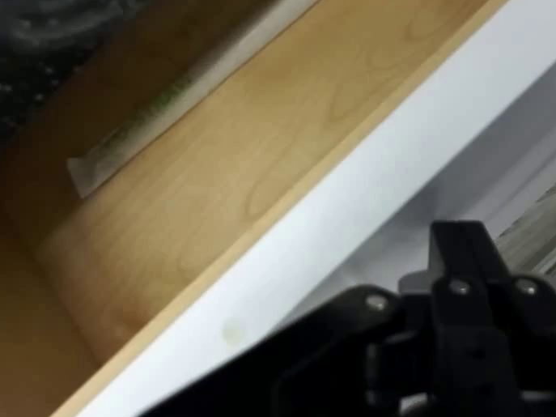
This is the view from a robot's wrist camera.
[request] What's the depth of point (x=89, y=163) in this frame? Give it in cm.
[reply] Roughly 30.3 cm from the viewpoint.
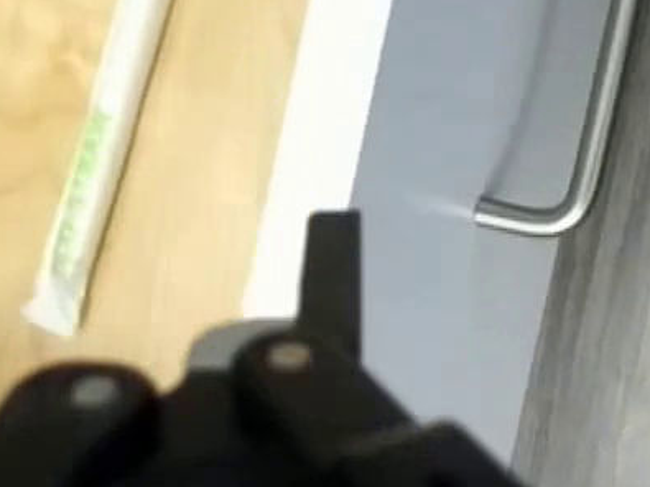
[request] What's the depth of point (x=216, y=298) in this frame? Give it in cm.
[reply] Roughly 37.7 cm from the viewpoint.
